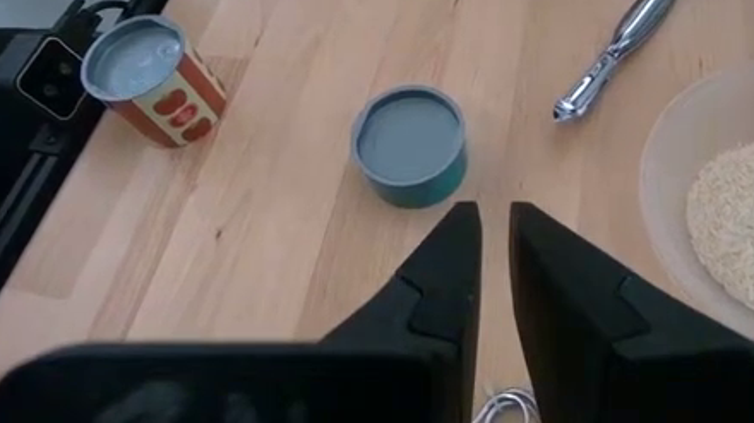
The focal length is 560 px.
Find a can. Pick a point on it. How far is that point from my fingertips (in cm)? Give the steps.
Where the fingertips would meet: at (498, 235), depth: about 10.9 cm
Can: at (148, 76), depth: about 32.6 cm
Forward = object depth - fingertip depth = 32.6 - 10.9 = 21.7 cm
Right of the fingertips: about -18.6 cm
Down from the fingertips: about -5.7 cm
Straight-line distance = sqrt(forward^2 + right^2 + down^2) = sqrt(21.7^2 + (-18.6)^2 + (-5.7)^2) = 29.1 cm
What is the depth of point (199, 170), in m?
0.355
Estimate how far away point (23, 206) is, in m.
0.349
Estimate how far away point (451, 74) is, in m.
0.369
